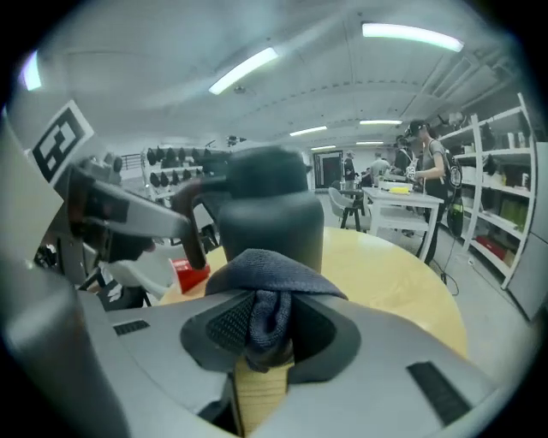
### Is the spot at (175, 289) further away from the camera than the spot at (260, 304)? Return a boolean.
True

### At what distance from the camera does the spot at (217, 304) appear?
2.7 in.

### Can you measure the spot at (198, 283) to the spot at (364, 220)?
58.7 in.

